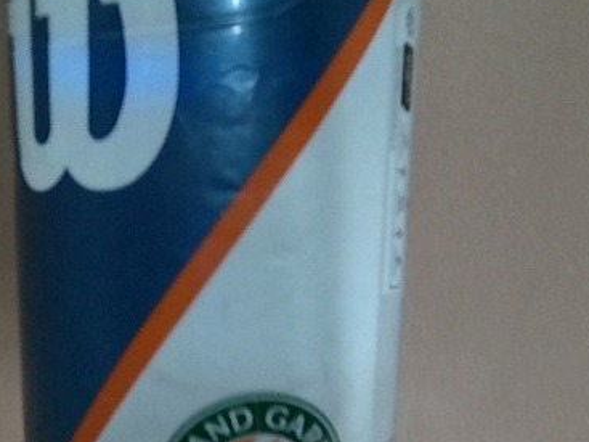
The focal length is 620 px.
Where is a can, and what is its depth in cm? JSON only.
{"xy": [223, 331], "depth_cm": 9.1}
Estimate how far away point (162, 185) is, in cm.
8.8
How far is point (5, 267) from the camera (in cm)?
21.0
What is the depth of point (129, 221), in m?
0.089
